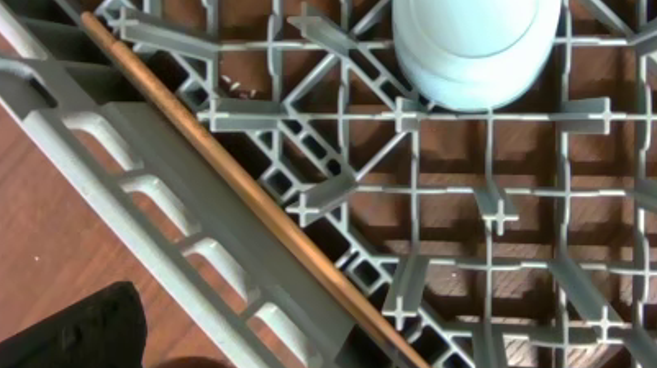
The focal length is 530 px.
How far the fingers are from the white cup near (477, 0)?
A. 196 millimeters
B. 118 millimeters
B
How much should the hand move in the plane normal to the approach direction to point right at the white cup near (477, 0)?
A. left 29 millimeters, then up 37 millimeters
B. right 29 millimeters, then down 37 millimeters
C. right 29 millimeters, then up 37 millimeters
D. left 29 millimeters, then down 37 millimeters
C
